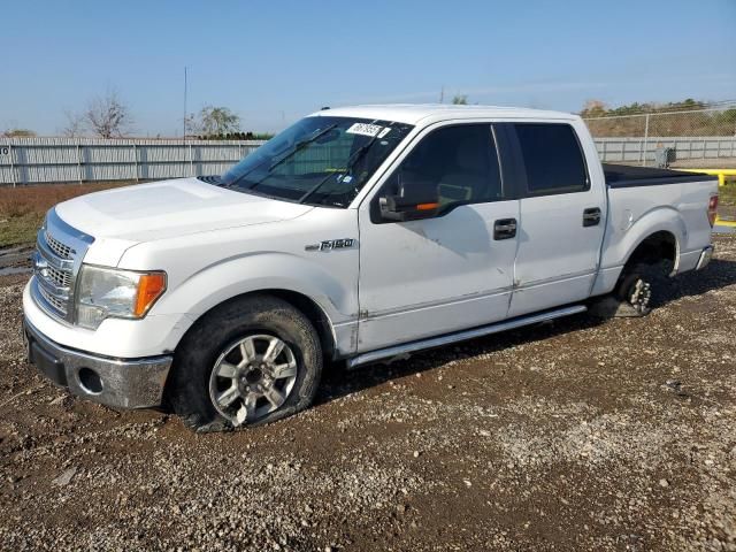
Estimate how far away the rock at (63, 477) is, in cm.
318.8
